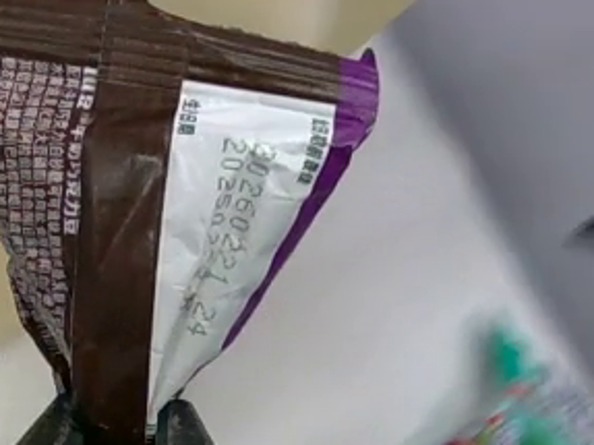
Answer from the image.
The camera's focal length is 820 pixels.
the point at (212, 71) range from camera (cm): 12.0
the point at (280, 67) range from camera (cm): 12.2
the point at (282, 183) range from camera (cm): 12.2
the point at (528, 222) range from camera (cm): 68.3
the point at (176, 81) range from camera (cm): 11.8
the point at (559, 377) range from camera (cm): 61.2
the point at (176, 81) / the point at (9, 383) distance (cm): 31.1
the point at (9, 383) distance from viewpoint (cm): 38.5
